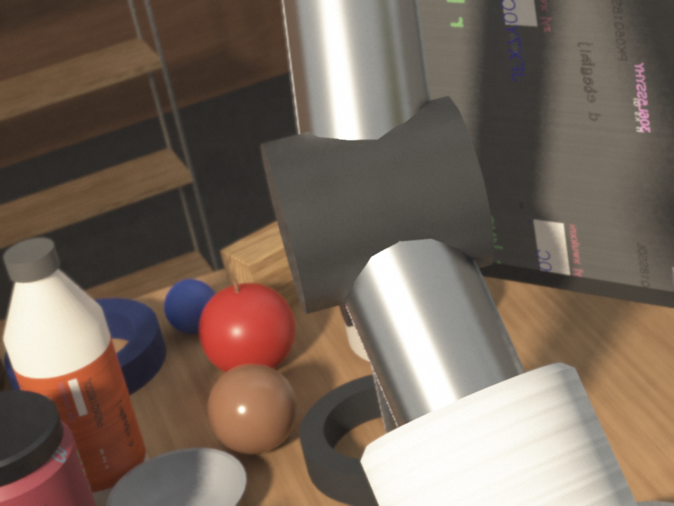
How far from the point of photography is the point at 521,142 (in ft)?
2.666

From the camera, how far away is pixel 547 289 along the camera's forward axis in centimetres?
105.2

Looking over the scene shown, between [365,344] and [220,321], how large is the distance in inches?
21.25

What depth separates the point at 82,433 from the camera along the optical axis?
899mm

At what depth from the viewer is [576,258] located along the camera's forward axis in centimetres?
83.2

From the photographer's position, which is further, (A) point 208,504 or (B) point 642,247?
(A) point 208,504

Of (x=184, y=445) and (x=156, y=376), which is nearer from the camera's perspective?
(x=184, y=445)

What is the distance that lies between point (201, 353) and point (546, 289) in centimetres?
24.9

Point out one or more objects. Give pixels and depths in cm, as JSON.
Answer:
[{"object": "bottle", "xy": [71, 363], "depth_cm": 87.7}]

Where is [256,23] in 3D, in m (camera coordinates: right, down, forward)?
(-0.210, -0.598, 3.896)

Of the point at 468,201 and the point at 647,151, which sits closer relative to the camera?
the point at 468,201

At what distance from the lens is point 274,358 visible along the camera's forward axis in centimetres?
100.4

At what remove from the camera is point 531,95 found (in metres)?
0.793

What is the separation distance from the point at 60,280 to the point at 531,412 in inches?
19.61

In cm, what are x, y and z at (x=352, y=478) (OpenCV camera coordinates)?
(0.9, 13.2, 87.3)

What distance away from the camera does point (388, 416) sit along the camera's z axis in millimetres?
775

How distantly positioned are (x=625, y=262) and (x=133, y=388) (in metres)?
0.382

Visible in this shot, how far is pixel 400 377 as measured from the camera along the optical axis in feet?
1.482
